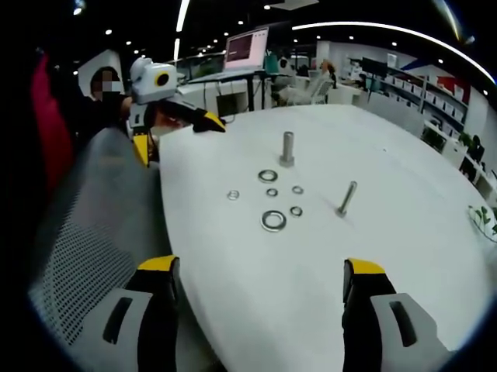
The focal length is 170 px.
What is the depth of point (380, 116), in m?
0.759
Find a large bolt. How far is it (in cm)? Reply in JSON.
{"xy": [287, 160], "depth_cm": 31.1}
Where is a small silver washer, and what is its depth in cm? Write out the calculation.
Location: (269, 213)
Edge pixels: (261, 221), (286, 221)
Size in the image = 286 − 261 = 25 px
Real size ≈ 3.4 cm
Depth = focal length × real size ÷ size in the image = 170 × 3.4 ÷ 25 = 23.1 cm
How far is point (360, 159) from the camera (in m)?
0.344
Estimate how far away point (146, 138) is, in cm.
19.2
